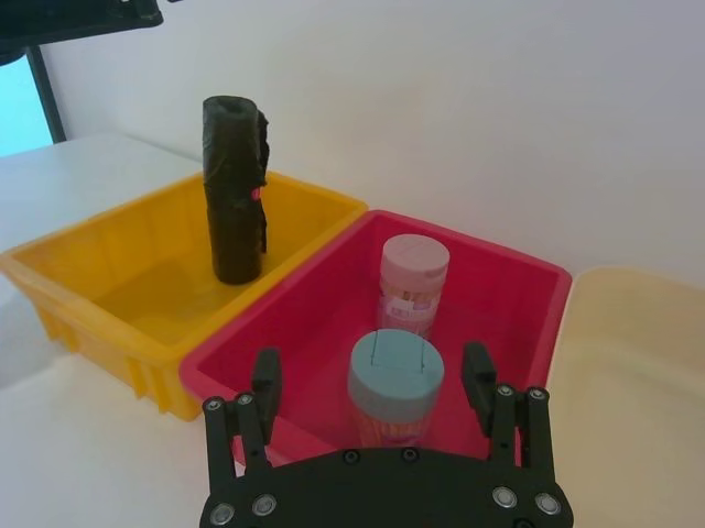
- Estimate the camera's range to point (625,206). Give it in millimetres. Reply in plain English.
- Depth: 372 mm.
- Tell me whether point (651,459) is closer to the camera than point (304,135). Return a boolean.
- true
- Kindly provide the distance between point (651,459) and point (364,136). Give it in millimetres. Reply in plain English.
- Just about 380 mm.
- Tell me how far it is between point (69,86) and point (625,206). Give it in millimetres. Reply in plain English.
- Around 864 mm.
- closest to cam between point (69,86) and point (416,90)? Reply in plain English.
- Point (416,90) is closer.
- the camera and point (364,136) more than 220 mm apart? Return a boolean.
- true
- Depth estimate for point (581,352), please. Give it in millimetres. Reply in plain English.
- Looks like 359 mm.
